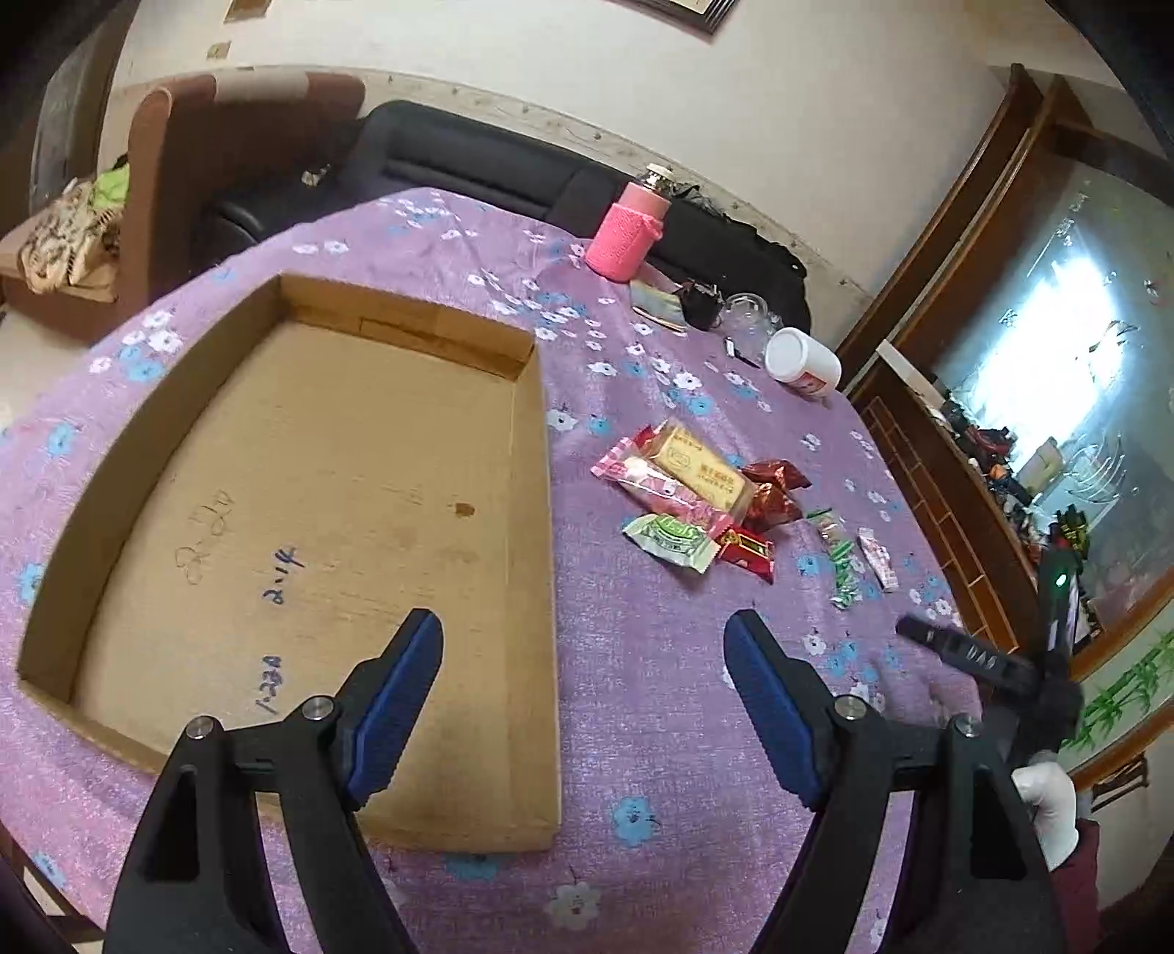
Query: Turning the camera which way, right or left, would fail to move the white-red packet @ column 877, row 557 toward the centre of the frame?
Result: left
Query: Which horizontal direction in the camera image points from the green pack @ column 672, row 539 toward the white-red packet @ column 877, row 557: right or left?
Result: right
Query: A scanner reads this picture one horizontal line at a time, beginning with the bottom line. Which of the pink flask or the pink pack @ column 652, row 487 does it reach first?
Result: the pink pack
